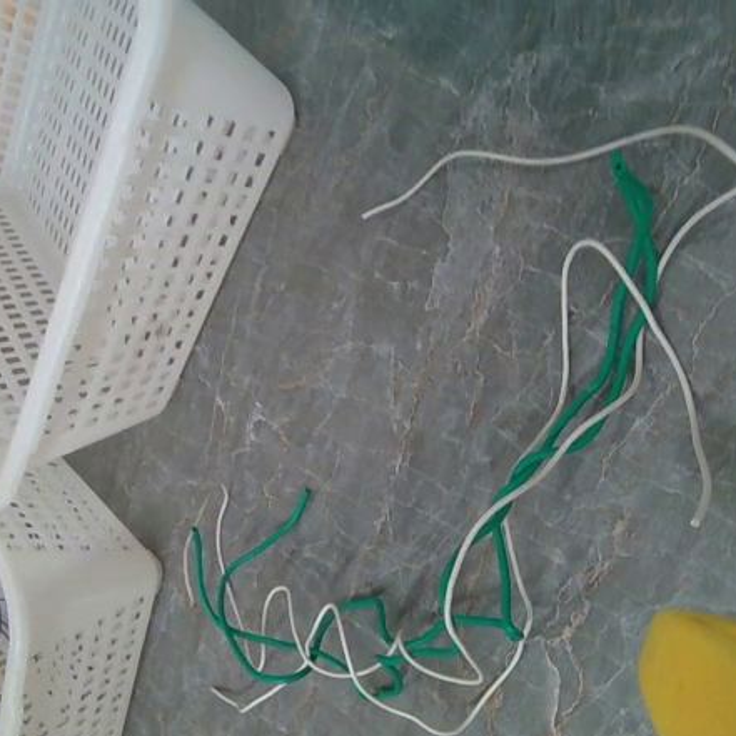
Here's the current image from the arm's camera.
fingertip offset to the white basket at [69, 157] (cm; positive means right and up and forward) = -17, 2, 41
